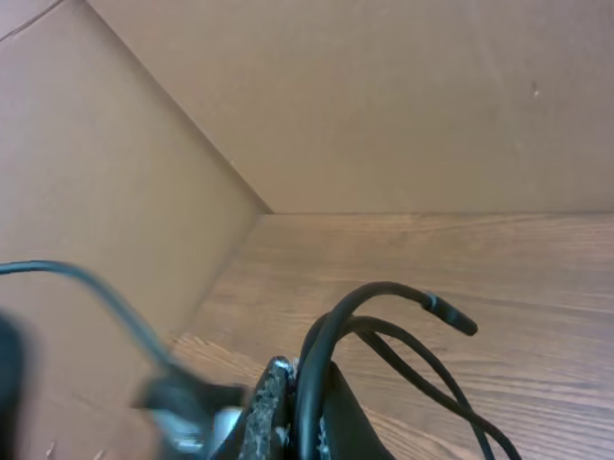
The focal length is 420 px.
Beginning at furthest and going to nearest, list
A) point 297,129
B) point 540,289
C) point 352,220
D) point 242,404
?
point 352,220 → point 297,129 → point 540,289 → point 242,404

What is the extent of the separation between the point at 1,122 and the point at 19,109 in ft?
0.135

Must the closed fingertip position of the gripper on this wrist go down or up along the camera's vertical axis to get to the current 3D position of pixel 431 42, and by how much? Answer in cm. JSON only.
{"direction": "up", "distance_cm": 27.2}

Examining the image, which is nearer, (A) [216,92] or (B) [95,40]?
(A) [216,92]

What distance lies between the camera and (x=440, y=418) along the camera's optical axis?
543 mm

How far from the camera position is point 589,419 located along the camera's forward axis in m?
0.449

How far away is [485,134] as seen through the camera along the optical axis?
0.589 m

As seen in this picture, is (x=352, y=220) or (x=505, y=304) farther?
(x=352, y=220)

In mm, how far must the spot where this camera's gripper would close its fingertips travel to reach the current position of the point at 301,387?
20

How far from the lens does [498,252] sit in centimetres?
65.1

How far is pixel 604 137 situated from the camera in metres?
0.504

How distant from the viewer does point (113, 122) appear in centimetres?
91.9

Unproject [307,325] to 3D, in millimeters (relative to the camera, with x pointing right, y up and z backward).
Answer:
(2, -183, -798)

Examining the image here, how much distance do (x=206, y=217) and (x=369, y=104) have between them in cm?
58.0

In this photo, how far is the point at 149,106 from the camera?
97.1 centimetres

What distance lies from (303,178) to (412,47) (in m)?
0.428

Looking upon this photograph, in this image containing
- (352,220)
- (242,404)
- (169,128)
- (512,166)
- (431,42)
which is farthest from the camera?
(169,128)

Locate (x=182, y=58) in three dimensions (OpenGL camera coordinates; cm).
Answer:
(-23.9, 33.1, -79.8)

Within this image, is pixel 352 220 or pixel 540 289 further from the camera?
pixel 352 220

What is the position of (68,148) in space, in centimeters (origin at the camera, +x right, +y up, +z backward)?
(-49.2, 16.8, -85.9)

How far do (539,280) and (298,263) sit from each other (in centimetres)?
49.6

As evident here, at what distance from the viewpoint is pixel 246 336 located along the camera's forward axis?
0.881 m

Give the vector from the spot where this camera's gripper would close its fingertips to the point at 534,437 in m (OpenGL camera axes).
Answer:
(0.259, -0.204, -0.374)

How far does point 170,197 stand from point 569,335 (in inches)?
33.64

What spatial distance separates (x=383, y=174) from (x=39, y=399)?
0.806 meters

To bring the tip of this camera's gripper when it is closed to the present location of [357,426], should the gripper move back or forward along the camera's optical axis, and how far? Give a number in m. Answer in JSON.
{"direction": "back", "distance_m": 0.032}

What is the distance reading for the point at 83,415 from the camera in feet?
2.894
